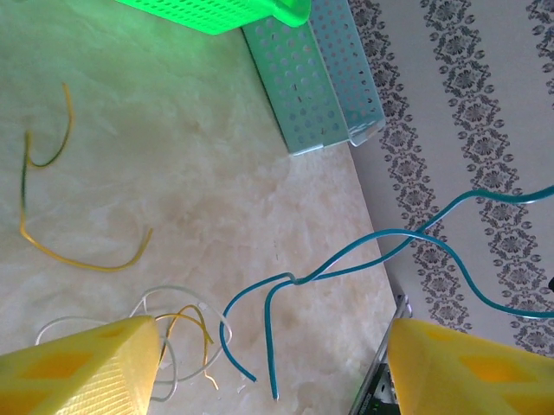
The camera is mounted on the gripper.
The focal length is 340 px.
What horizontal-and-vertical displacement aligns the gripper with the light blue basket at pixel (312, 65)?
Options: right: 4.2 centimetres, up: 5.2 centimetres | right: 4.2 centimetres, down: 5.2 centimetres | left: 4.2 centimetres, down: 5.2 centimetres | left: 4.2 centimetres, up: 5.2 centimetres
right: 4.2 centimetres, up: 5.2 centimetres
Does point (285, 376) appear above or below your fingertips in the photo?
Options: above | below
below
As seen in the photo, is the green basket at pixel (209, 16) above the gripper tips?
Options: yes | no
yes
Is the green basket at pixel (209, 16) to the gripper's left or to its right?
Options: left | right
left
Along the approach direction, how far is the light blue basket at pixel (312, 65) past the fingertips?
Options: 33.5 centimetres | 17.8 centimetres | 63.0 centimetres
33.5 centimetres
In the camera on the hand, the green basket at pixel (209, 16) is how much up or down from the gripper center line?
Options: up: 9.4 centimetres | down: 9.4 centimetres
up: 9.4 centimetres
